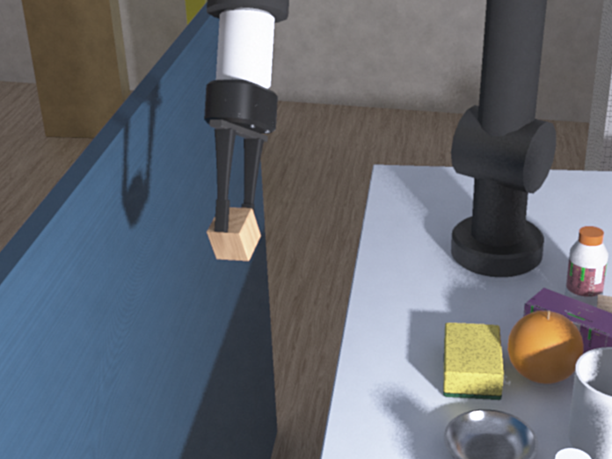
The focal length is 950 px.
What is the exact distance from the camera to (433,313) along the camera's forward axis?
1.210m

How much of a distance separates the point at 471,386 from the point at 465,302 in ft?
0.637

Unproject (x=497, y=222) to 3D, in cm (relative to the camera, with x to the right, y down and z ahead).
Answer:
(25.3, -1.0, 126.4)

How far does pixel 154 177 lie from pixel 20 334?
1.142 ft

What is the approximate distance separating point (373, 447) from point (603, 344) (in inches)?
11.98

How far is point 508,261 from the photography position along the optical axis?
1.262 metres

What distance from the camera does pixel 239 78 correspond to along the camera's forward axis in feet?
2.690

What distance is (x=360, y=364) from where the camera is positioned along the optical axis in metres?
1.123

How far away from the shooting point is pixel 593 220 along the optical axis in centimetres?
140.7

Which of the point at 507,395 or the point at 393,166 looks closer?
the point at 507,395

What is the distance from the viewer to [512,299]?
1.231m

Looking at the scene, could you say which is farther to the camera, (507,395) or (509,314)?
(509,314)

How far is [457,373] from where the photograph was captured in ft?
3.436

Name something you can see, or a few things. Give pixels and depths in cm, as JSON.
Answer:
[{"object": "sponge", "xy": [472, 361], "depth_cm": 106.3}, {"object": "bottle", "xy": [586, 265], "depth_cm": 118.3}, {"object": "block", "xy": [236, 236], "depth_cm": 81.7}, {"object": "bowl", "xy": [491, 441], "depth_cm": 99.3}]

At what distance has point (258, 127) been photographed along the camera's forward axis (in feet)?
2.740

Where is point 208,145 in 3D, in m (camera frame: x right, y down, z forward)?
(-0.129, -0.112, 1.269)

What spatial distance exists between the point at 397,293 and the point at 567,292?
218 millimetres
